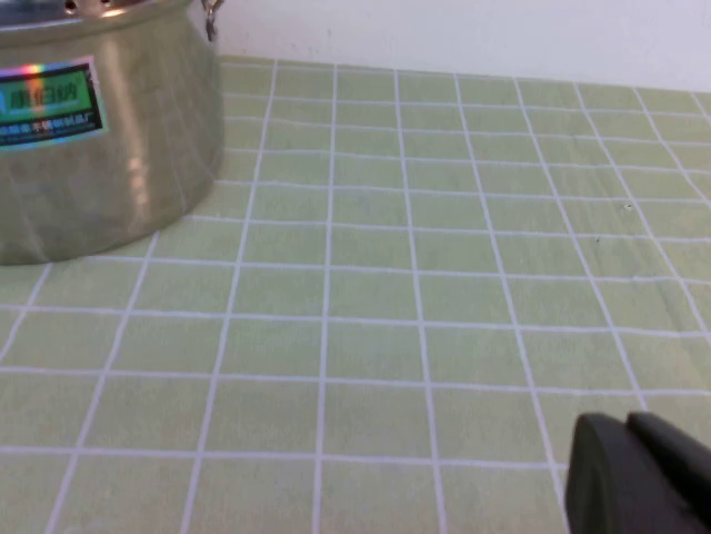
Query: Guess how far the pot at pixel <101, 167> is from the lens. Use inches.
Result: Approximately 12.9 in.
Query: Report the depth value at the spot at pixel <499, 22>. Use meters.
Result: Approximately 0.526 m.
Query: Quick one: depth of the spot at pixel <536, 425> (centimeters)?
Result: Approximately 29.8 cm.
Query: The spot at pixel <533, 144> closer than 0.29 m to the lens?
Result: Nope.
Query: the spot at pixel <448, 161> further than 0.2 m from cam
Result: Yep.
